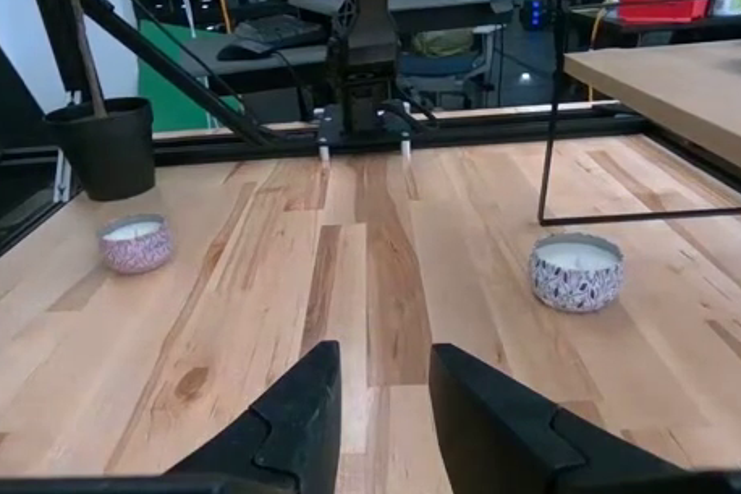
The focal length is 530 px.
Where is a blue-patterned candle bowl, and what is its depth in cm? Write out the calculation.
Location: (135, 245)
Edges: (101, 251), (169, 237)
Apparent size = √((169 - 101)² + (251 - 237)²) = 69 px
Physical size ≈ 5.8 cm
Distance = focal length × physical size / apparent size = 530 × 5.8 / 69 = 44.6 cm
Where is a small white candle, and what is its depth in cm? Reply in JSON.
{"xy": [570, 255], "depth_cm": 37.2}
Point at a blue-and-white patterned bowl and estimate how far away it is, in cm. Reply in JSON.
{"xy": [578, 287], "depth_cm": 34.6}
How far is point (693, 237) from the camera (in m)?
0.438
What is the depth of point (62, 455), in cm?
28.6
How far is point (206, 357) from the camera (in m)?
0.353
